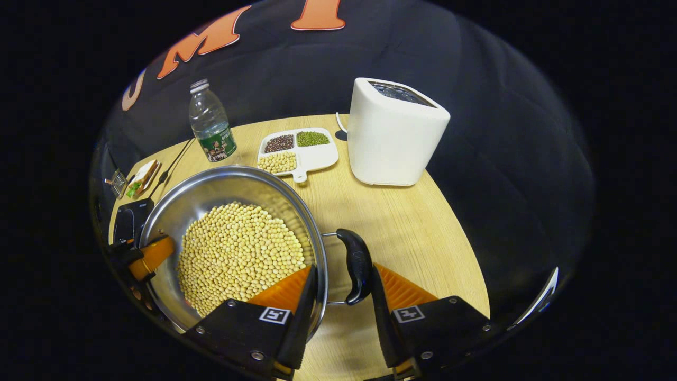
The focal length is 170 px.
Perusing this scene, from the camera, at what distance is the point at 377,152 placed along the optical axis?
223mm

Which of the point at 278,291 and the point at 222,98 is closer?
the point at 278,291

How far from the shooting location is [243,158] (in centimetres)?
32.3

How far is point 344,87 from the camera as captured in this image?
17.98 inches

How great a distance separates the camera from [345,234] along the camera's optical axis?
0.15m

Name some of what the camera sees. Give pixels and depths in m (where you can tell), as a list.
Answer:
- clear water bottle (211, 127)
- steel pot (222, 182): 0.193 m
- black induction cooktop (127, 222)
- white toaster (394, 132): 0.194 m

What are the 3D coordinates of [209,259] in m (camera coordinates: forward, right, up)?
(0.161, -0.175, -0.099)

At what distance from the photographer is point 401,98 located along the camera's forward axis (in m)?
0.22

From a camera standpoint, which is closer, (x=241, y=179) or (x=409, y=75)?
(x=241, y=179)

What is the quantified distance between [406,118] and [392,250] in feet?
0.63

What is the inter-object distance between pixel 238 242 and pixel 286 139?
10.49 inches

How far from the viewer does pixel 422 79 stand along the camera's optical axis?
0.41 meters

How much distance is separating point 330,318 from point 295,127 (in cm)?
47.7

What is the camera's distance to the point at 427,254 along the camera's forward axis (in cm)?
19.9

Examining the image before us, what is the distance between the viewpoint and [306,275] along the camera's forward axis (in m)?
0.12

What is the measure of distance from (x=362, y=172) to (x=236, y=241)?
21.4cm

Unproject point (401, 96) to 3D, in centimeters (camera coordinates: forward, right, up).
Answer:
(23.2, 10.6, 19.2)

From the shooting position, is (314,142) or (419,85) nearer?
(314,142)
